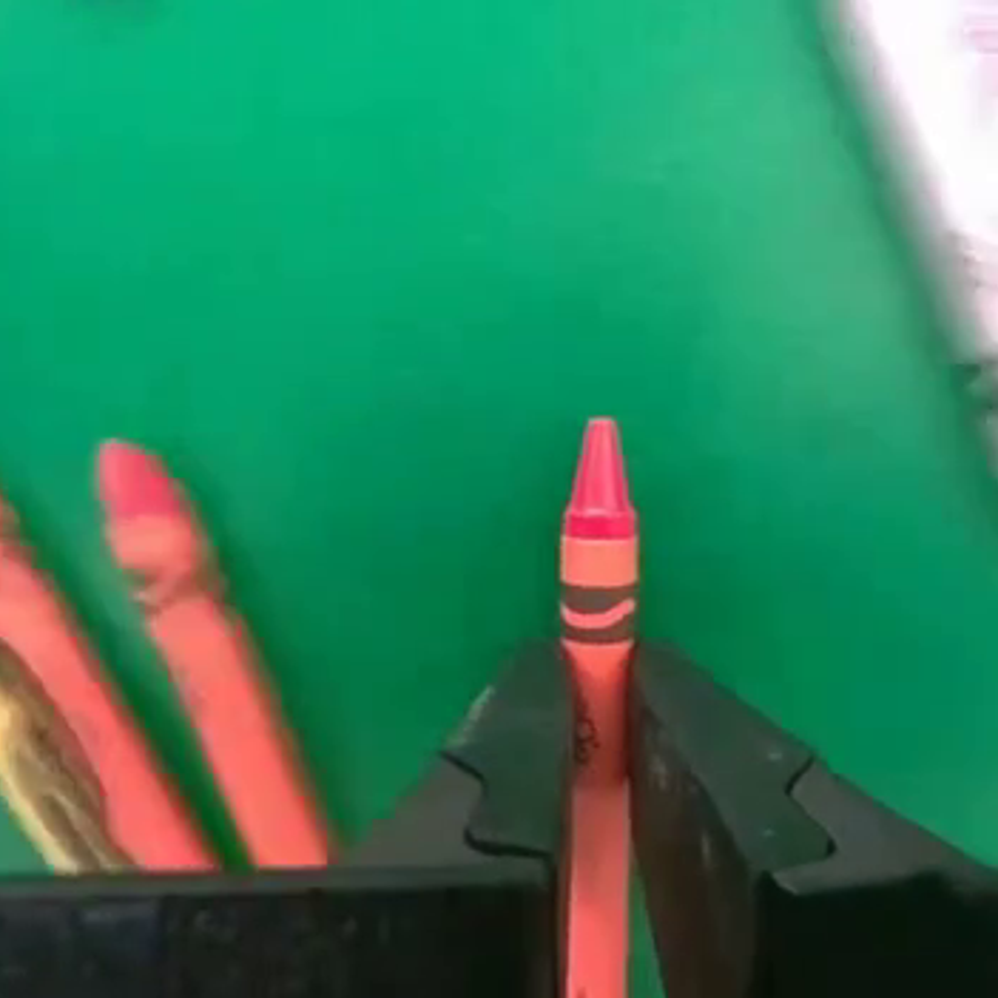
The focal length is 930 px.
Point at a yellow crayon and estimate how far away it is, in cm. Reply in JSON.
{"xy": [27, 752], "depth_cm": 11.5}
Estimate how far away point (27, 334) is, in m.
0.112
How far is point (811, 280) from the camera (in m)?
0.105
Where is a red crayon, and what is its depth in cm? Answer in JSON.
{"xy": [601, 513], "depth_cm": 9.9}
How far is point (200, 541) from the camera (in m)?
0.113
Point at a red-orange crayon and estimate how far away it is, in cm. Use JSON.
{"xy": [152, 527], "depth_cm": 11.0}
